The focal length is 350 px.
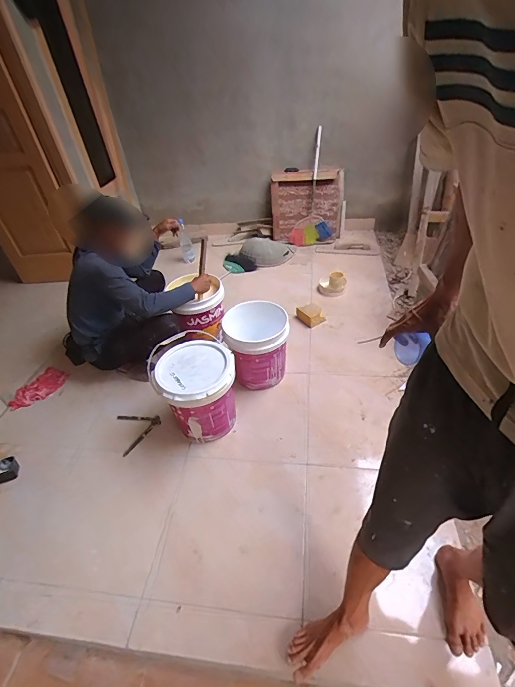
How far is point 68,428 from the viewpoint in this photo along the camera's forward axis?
5.380ft

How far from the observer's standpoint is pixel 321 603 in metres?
1.07

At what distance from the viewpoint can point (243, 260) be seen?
8.619 feet

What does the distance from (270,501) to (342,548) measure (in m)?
0.29

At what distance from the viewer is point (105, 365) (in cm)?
171.1

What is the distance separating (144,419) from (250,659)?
982 millimetres

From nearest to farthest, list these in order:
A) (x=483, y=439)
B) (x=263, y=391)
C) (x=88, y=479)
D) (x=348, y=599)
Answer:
(x=483, y=439)
(x=348, y=599)
(x=88, y=479)
(x=263, y=391)

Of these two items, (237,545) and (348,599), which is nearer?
(348,599)

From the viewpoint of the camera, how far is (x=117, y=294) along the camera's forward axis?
59.44 inches

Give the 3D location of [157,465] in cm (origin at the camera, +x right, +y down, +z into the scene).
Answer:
(-41.7, 50.8, 148.0)

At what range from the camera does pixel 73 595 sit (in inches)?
44.16

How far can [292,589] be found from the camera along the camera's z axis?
3.646ft

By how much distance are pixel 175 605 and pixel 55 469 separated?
2.445 feet

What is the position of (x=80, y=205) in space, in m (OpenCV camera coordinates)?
(-0.691, -0.541, 1.387)

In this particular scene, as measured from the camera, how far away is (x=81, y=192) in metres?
1.34

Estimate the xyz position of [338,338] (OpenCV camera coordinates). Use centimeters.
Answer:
(45.3, -2.9, 198.5)

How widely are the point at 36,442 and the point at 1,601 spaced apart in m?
0.61

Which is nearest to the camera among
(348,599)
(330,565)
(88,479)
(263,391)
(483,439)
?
(483,439)

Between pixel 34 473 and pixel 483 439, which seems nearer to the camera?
pixel 483 439

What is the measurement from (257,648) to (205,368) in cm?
88.7

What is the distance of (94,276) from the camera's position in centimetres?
147.9

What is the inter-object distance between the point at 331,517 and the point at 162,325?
107.4 centimetres
